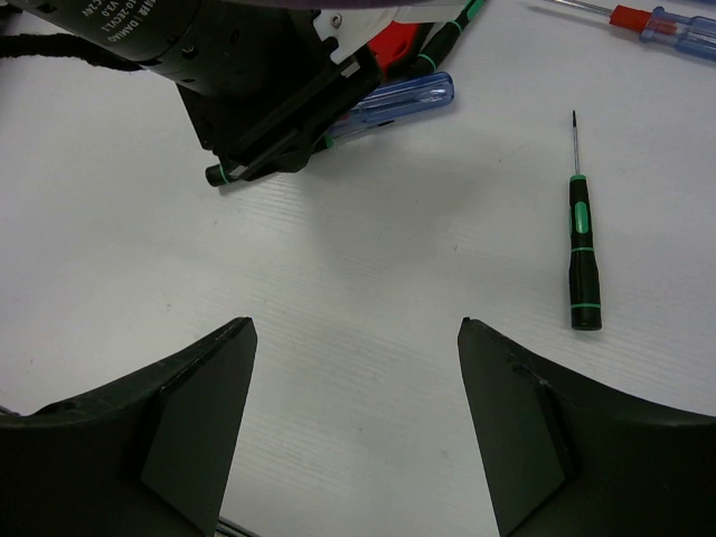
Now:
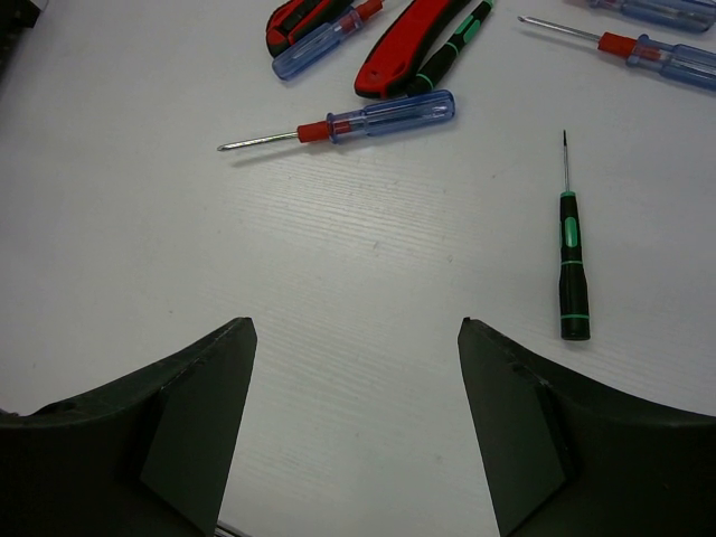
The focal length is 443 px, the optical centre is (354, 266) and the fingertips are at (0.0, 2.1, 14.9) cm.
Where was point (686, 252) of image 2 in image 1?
[703, 237]
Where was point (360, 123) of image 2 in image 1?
[357, 109]
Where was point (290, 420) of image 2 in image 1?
[292, 414]
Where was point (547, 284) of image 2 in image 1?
[556, 272]
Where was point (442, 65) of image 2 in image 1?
[445, 45]
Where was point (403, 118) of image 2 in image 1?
[400, 102]
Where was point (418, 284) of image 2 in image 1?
[422, 274]
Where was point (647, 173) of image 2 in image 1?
[662, 155]
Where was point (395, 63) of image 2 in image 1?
[396, 42]
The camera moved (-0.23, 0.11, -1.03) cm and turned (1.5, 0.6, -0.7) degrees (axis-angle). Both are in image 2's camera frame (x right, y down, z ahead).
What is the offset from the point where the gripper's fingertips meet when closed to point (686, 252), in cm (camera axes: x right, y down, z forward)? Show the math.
Match in image 1: (703, 237)
Lens distortion: small
Corrected for the turn = (703, 237) rotated by (-1.5, -0.6, 0.7) degrees = (695, 253)
Shift in x = 695 − 686 = 9 px, too small to triangulate
Depth ≈ 27.3 cm
Right of the camera ≈ 20.8 cm
Down from the camera ≈ -0.9 cm
Offset = (right, down, depth) − fingertips = (20.8, -0.9, 27.3) − (0.0, 2.1, 14.9) = (20.8, -3.0, 12.4) cm
Between the fingers? no
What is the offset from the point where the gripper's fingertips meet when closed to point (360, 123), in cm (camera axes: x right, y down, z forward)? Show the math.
Match in image 1: (357, 109)
Lens distortion: small
Corrected for the turn = (357, 109) rotated by (-1.5, -0.6, 0.7) degrees = (354, 122)
Shift in x = 354 − 360 = -6 px, too small to triangulate
Depth ≈ 32.7 cm
Right of the camera = (x − centre x) × depth ÷ focal length = (360 − 354) × 32.7 ÷ 443 = 0.4 cm
Down from the camera = (y − centre y) × depth ÷ focal length = (123 − 266) × 32.7 ÷ 443 = -10.6 cm
Offset = (right, down, depth) − fingertips = (0.4, -10.6, 32.7) − (0.0, 2.1, 14.9) = (0.4, -12.7, 17.8) cm
Between the fingers? no
